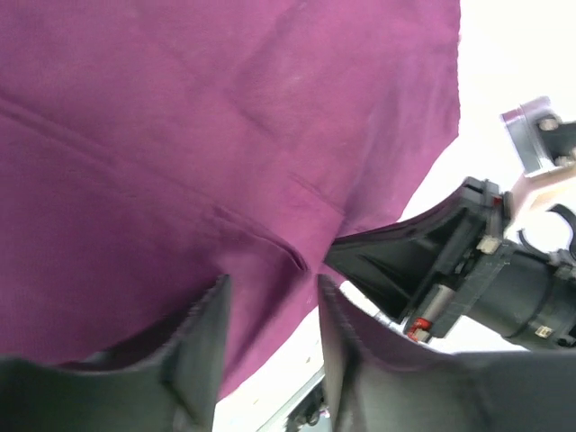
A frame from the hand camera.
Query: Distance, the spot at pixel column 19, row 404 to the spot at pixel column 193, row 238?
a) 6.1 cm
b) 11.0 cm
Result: b)
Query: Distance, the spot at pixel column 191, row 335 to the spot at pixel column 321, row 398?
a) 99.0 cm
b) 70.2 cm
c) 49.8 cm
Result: c)
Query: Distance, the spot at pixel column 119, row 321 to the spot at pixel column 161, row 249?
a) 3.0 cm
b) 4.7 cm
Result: a)
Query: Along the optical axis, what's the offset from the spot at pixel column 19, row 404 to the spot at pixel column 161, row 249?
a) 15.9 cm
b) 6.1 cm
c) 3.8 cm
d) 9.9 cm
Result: d)
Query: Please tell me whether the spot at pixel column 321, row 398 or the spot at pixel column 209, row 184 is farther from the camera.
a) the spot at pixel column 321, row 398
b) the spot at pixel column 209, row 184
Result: a)
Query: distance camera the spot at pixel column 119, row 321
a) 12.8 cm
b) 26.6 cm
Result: a)
